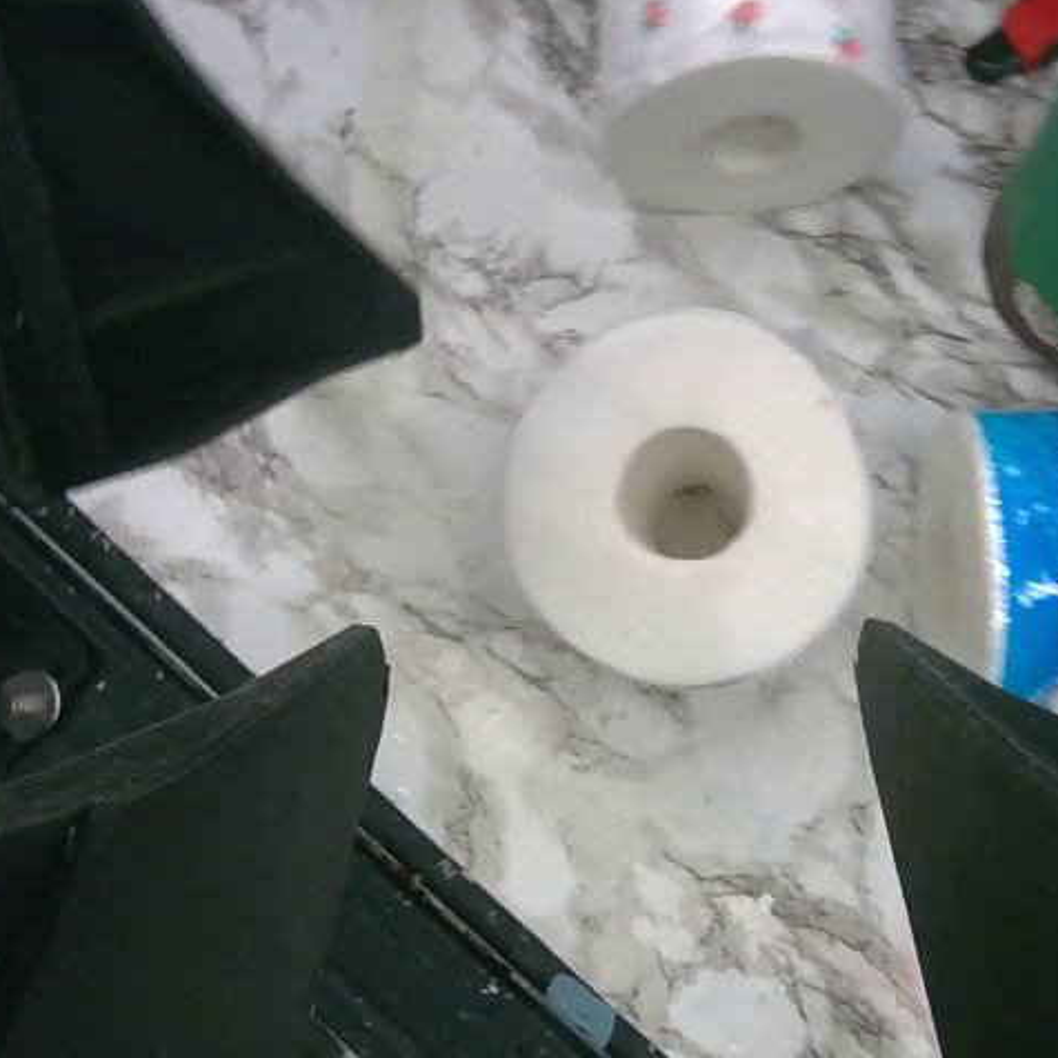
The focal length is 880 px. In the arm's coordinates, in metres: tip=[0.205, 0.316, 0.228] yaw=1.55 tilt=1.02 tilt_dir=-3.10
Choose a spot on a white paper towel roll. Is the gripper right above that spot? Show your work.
White paper towel roll: pixel (687, 496)
Spot straight below the gripper: (663, 648)
Gap right in the image ≈ 0.006 m
Gap up in the image ≈ 0.051 m
Image right, in the arm's axes = (cos(yaw), sin(yaw)) = (cos(1.55), sin(1.55)) = (0.021, 1.000)
Image up, in the arm's axes = (-sin(yaw), cos(yaw)) = (-1.000, 0.021)
Move = gap right · image right + gap up · image up = 0.006 · (0.021, 1.000) + 0.051 · (-1.000, 0.021) = (-0.051, 0.007) m
Goal = tip + move = (0.205, 0.316) + (-0.051, 0.007) = (0.154, 0.323) m
Distance to move = √((-0.051)² + 0.007²) = 0.051 m
Lined up (within 0.02 m)? 0.051 ≥ 0.02, so no
